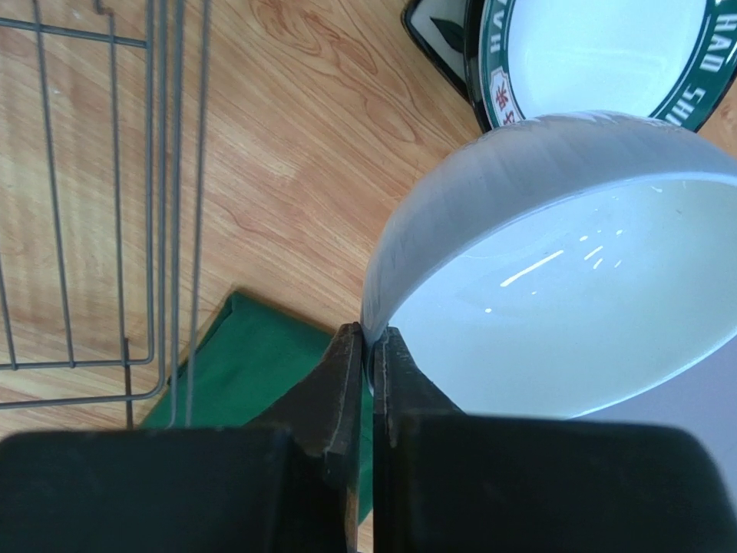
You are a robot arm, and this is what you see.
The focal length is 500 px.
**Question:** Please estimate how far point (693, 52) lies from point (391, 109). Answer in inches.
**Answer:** 8.3 inches

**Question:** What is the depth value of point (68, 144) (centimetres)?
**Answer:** 26.9 centimetres

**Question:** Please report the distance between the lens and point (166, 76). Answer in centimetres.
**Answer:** 26.8 centimetres

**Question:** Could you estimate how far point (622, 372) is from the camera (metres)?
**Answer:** 0.182 metres

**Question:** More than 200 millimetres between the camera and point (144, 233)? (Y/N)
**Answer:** Y

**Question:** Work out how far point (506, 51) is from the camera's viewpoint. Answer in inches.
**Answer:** 11.4 inches

